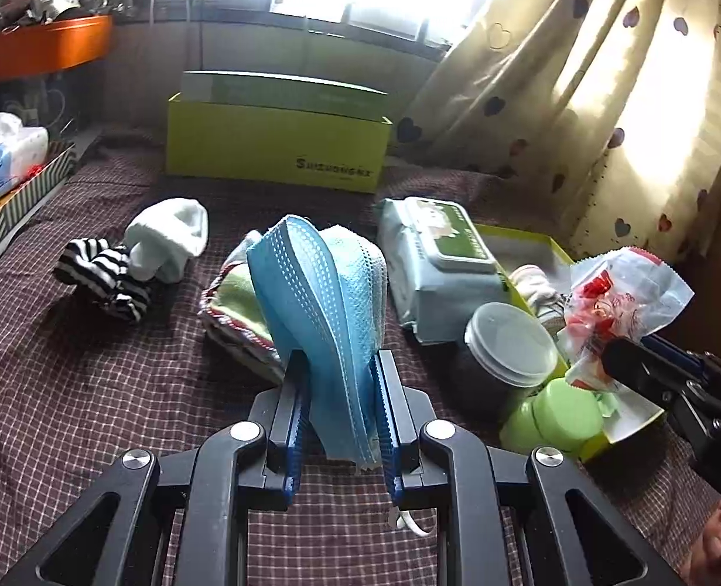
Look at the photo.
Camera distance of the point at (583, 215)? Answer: 81.7 cm.
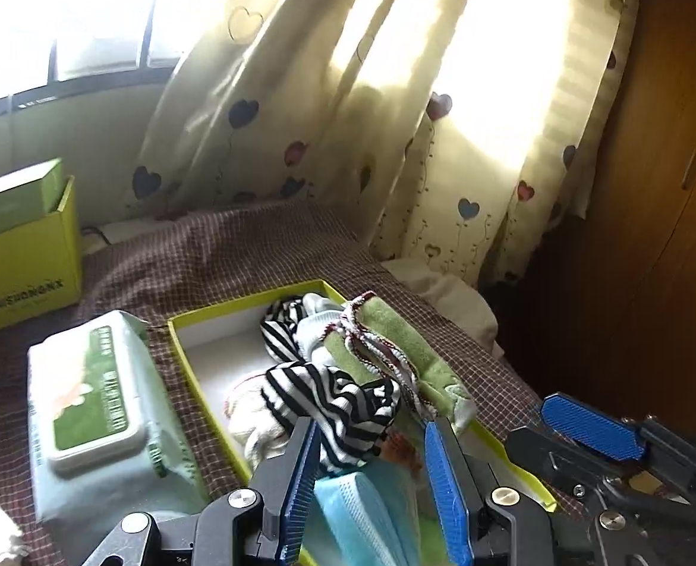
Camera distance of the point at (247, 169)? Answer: 52.7 cm.
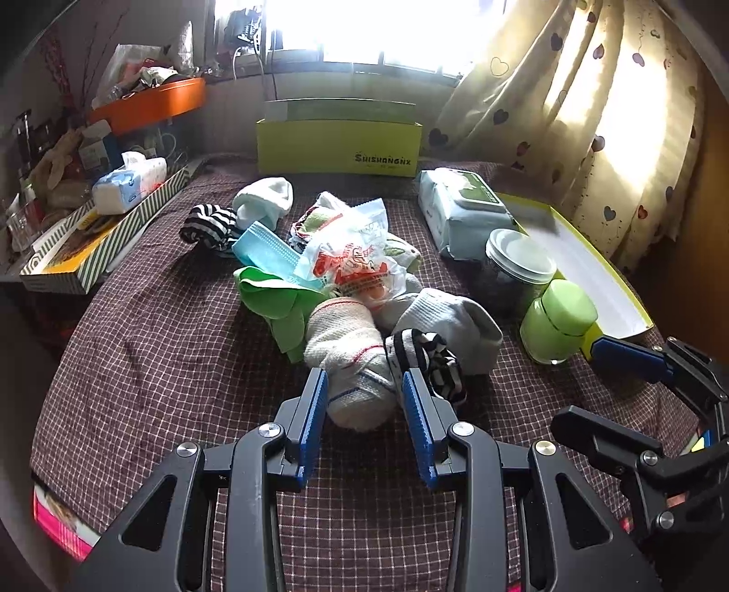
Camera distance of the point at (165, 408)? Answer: 15.1 cm.
